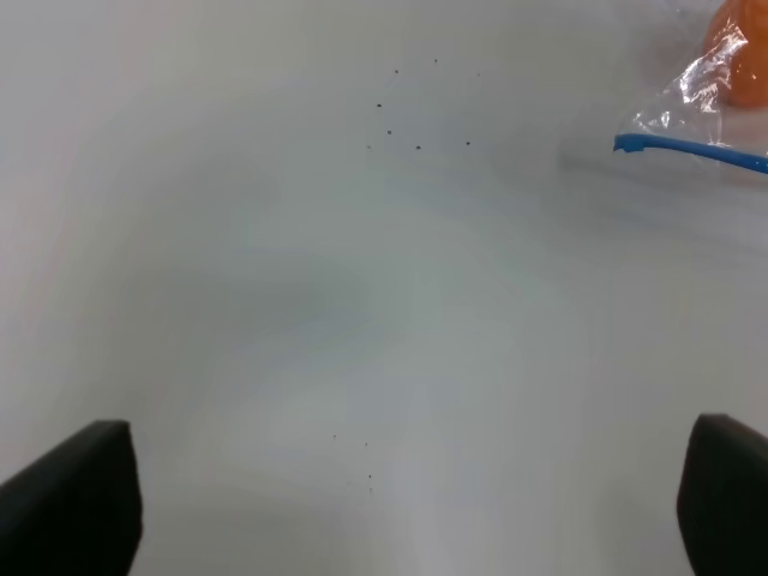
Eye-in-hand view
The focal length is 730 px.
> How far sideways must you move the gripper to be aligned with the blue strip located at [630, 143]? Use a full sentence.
The arm's lateral step to align the jaws with the blue strip located at [630, 143] is 150 mm to the right.
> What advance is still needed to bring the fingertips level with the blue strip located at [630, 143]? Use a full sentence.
The approach depth from the fingertips to the blue strip located at [630, 143] is about 360 mm.
